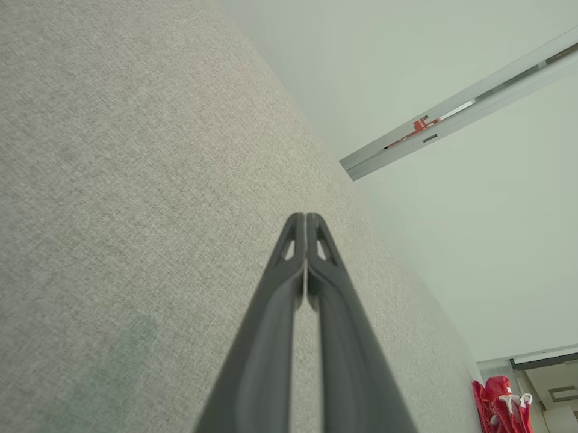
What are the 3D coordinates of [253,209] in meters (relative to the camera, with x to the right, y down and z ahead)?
(-0.028, -0.006, 0.238)

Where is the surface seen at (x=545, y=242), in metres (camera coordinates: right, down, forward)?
(0.731, 0.075, 0.800)

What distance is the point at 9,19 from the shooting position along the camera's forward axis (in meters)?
0.15

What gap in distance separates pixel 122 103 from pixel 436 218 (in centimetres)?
84.2

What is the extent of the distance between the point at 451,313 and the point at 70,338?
1189 mm

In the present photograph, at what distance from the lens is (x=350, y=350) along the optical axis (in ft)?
0.20

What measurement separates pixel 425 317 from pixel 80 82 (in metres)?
0.51

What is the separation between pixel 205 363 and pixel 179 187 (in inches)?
4.23

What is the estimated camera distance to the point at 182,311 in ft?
0.55

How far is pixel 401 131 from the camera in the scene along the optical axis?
0.71 m

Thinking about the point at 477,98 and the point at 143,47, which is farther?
the point at 477,98

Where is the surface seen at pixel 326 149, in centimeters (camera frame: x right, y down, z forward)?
(5.5, -9.8, 42.4)

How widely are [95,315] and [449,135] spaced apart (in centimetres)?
77.4

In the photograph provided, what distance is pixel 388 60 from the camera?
627 mm

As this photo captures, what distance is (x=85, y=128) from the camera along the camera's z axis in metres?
0.16

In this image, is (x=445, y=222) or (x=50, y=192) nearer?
(x=50, y=192)

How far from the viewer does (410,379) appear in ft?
1.08

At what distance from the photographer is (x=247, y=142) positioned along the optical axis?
0.874 feet

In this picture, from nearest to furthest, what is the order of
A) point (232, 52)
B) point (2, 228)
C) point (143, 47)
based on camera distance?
point (2, 228) → point (143, 47) → point (232, 52)

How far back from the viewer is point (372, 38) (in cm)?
60.9

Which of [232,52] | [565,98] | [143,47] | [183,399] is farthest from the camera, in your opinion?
[565,98]

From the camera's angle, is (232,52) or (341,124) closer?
(232,52)

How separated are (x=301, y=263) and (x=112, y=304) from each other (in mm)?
112
